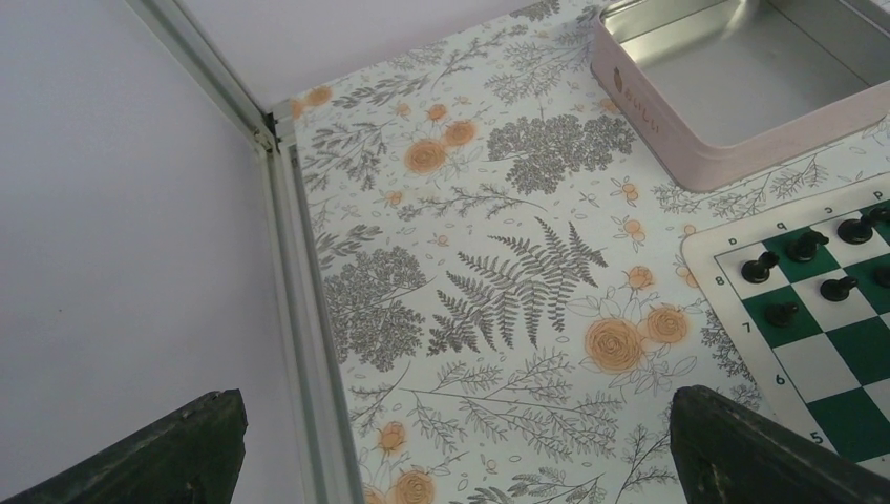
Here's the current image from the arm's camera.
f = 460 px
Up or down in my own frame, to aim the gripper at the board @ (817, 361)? down
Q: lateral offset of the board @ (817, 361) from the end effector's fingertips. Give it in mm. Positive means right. 241
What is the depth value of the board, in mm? 297
